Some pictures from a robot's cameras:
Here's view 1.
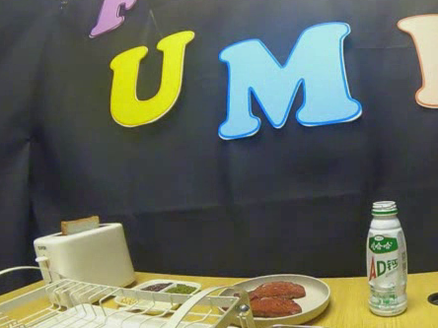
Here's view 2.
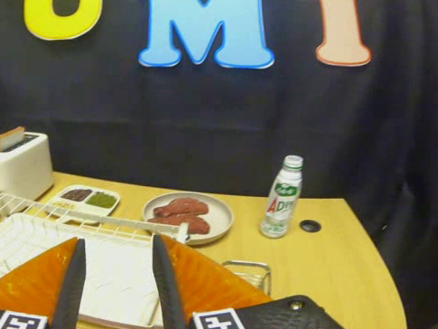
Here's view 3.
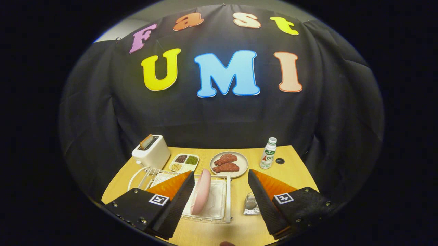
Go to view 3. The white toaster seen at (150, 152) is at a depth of 45.7 centimeters.
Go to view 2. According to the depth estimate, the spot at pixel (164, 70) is 70.6 centimeters from the camera.
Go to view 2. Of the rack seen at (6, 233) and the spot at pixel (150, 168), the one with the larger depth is the spot at pixel (150, 168).
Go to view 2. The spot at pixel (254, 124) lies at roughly 76.2 centimeters from the camera.
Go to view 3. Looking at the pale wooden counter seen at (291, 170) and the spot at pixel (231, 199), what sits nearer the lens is the spot at pixel (231, 199).
